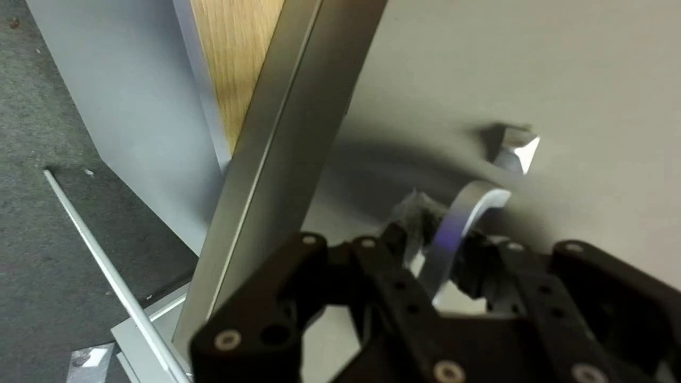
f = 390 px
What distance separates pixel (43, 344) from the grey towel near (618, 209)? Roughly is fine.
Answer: Grey towel not visible
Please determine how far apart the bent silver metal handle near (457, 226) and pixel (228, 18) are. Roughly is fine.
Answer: 24 centimeters
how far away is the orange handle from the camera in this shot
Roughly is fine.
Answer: Orange handle not visible
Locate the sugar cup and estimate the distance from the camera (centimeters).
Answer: Not in the image
